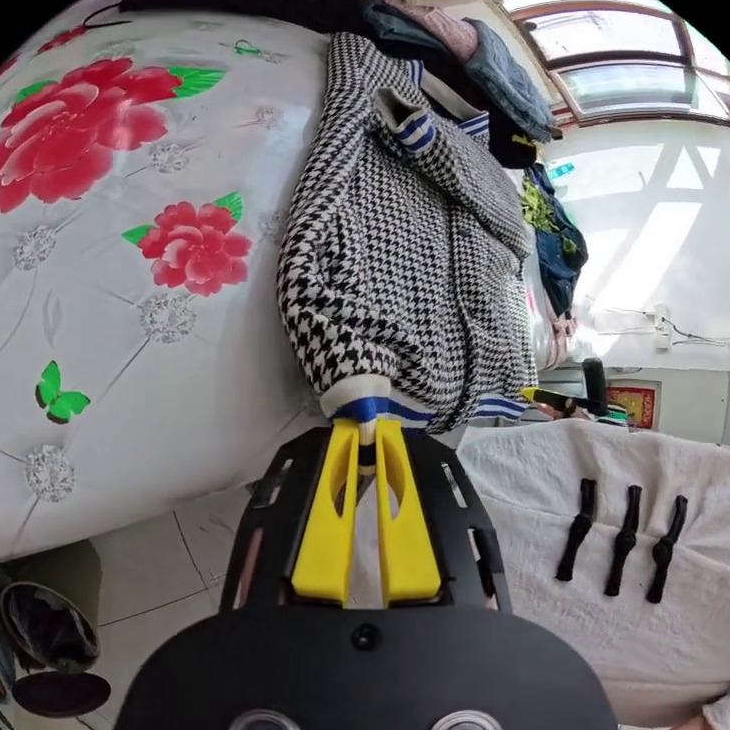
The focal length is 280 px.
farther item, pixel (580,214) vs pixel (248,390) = pixel (580,214)
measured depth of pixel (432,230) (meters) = 0.32
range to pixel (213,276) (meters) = 0.17
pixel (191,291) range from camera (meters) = 0.16
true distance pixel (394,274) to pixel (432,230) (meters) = 0.11
